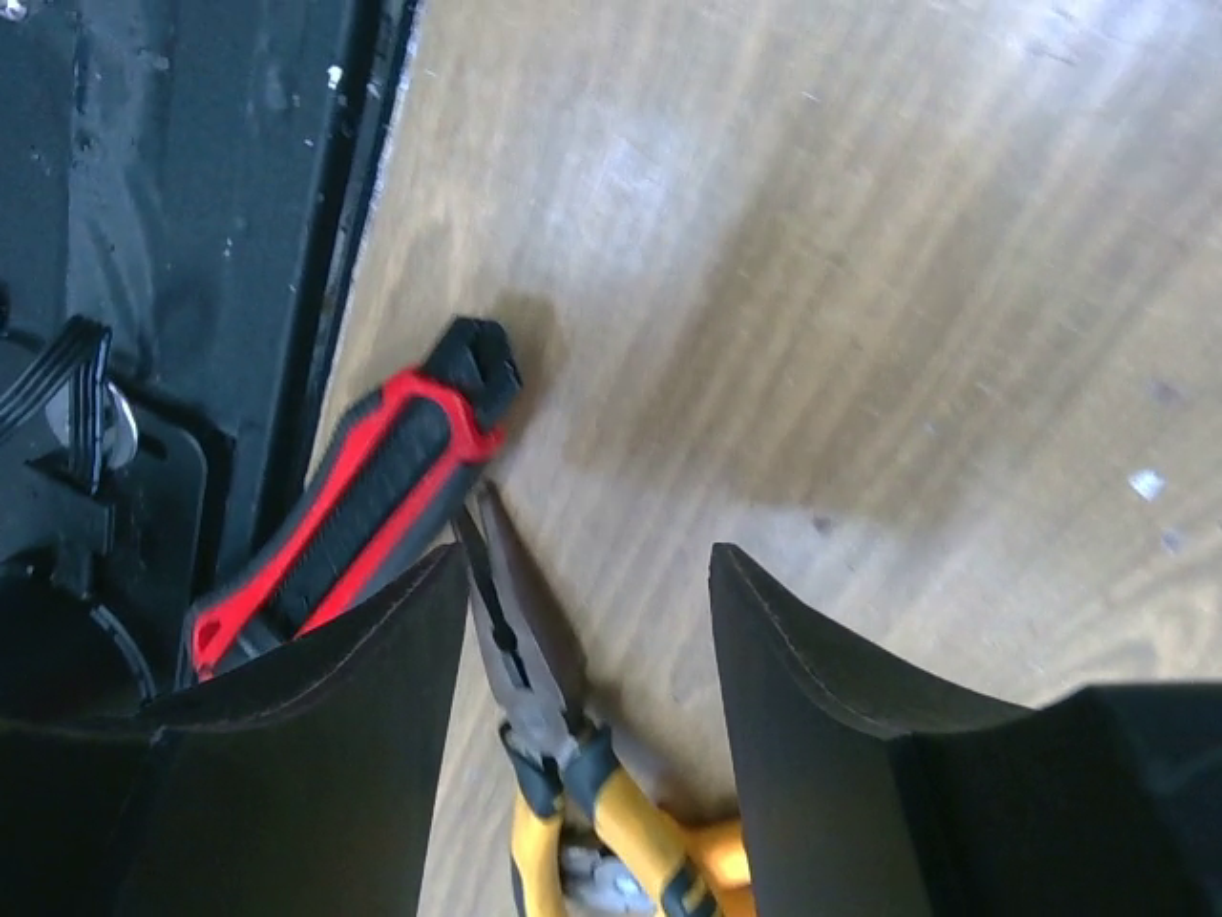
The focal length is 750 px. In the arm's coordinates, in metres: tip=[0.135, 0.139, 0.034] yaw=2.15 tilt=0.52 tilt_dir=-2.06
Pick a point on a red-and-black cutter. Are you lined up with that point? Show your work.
Red-and-black cutter: pixel (409, 449)
Spot straight below the gripper: (620, 501)
Offset right in the image ≈ -0.044 m
Offset up in the image ≈ 0.015 m
Image right, in the arm's axes = (cos(yaw), sin(yaw)) = (cos(2.15), sin(2.15)) = (-0.547, 0.837)
Image up, in the arm's axes = (-sin(yaw), cos(yaw)) = (-0.837, -0.547)
Move = offset right * image right + offset up * image up = -0.044 * (-0.547, 0.837) + 0.015 * (-0.837, -0.547) = (0.012, -0.045) m
Target = tip + move = (0.135, 0.139) + (0.012, -0.045) = (0.147, 0.094) m
Length of the move = sqrt(0.012^2 + (-0.045)^2) = 0.047 m
Lined up (within 0.02 m)? 0.047 >= 0.02, so no
